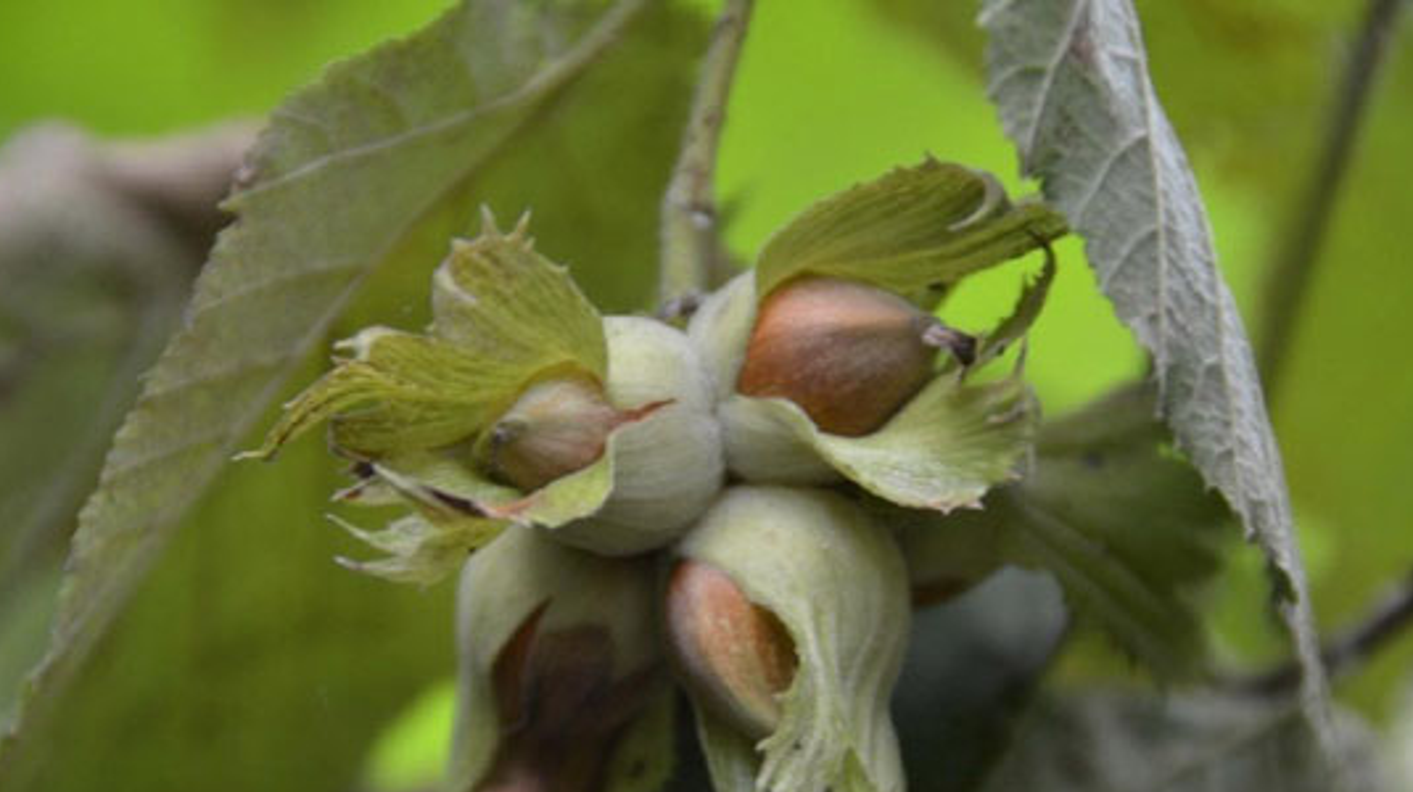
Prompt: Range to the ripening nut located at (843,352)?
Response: 26.6 centimeters.

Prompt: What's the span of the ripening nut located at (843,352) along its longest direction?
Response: 1.8 centimeters, roughly.

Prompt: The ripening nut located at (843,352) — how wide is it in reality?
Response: Approximately 1.2 centimeters.

